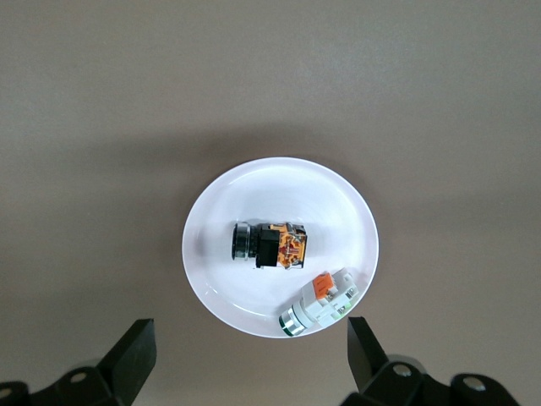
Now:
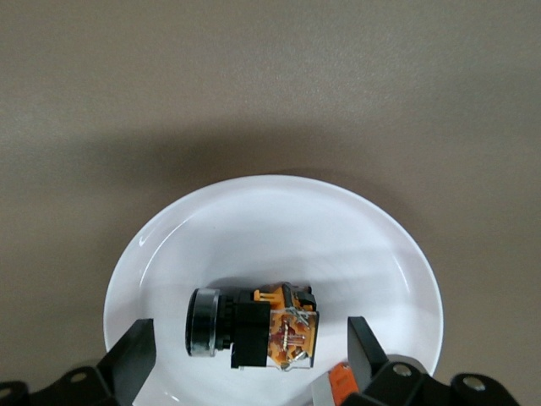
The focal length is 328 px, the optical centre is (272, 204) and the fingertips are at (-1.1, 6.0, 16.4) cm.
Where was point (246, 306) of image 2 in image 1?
[266, 232]
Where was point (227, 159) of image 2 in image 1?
[254, 147]
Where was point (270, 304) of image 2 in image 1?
[280, 231]
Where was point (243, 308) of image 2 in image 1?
[264, 232]
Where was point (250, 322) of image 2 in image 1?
[268, 240]
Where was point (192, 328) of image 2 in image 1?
[235, 243]
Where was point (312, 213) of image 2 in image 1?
[305, 180]
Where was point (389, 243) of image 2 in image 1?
[350, 200]
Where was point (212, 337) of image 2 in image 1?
[247, 249]
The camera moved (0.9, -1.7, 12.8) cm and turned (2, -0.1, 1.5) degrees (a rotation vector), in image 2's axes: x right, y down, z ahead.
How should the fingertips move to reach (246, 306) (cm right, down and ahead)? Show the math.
Same point in image 1: (266, 232)
Lens distortion: small
Without the rotation = (266, 232) rotated by (-2, 0.1, -1.5) degrees = (267, 244)
Parallax in y = 244 − 306 = -62 px
Pixels from centre = 244 − 204 = 40 px
Depth = (focal length × move down − pixels from centre × move ahead) / parallax = (328 × (-1.7) − 40 × 12.8) / (-62) = (-557.6 − 512) / (-62) = -1069.6 / (-62) = 17.3 cm
Right of the camera = (x − centre x) × depth / focal length = (246 − 272) × 17.3 / 328 = -1.4 cm
Down from the camera = (y − centre y) × depth / focal length = (306 − 204) × 17.3 / 328 = 5.4 cm
Offset = (right, down, depth) − fingertips = (-1.4, 5.4, 17.3) − (-1.1, 6.0, 16.4) = (-0.3, -0.6, 0.9) cm
Between the fingers? maybe
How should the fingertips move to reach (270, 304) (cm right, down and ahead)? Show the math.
Same point in image 1: (280, 231)
Lens distortion: small
Without the rotation = (280, 231) rotated by (-2, 0.1, -1.5) degrees = (281, 242)
Parallax in y = 242 − 304 = -62 px
Pixels from centre = 242 − 204 = 38 px
Depth = (focal length × move down − pixels from centre × move ahead) / parallax = (328 × (-1.7) − 38 × 12.8) / (-62) = (-557.6 − 486.4) / (-62) = -1044 / (-62) = 16.8 cm
Right of the camera = (x − centre x) × depth / focal length = (270 − 272) × 16.8 / 328 = -0.1 cm
Down from the camera = (y − centre y) × depth / focal length = (304 − 204) × 16.8 / 328 = 5.1 cm
Offset = (right, down, depth) − fingertips = (-0.1, 5.1, 16.8) − (-1.1, 6.0, 16.4) = (1.0, -0.9, 0.4) cm
Between the fingers? maybe
